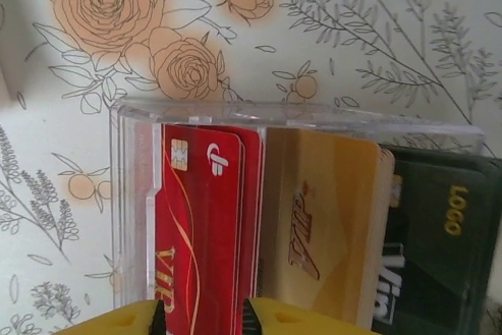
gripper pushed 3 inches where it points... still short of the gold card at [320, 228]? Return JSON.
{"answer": false}
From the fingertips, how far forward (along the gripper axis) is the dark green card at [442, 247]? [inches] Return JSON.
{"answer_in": 1.3}
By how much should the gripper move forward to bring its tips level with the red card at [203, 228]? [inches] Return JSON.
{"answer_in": 1.9}
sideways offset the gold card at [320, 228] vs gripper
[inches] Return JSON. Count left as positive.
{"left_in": -1.5}
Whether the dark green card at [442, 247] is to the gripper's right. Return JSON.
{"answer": true}
